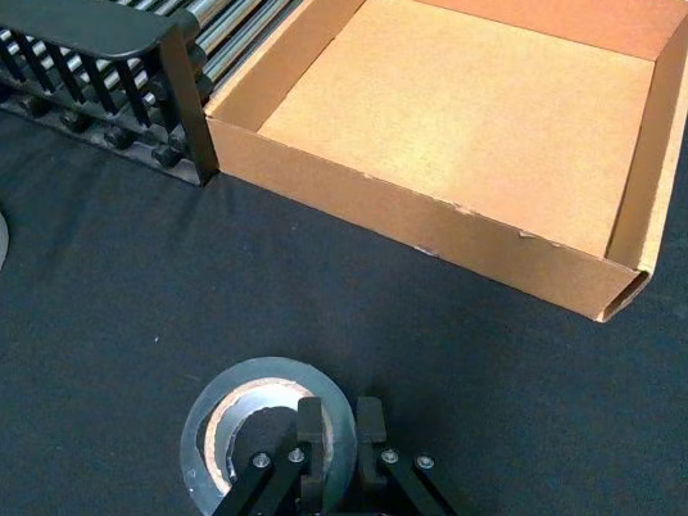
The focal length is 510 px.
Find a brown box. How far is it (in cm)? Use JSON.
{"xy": [481, 109], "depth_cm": 28.7}
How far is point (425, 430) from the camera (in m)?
0.191
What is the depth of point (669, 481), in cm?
17.8
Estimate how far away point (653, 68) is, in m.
0.301
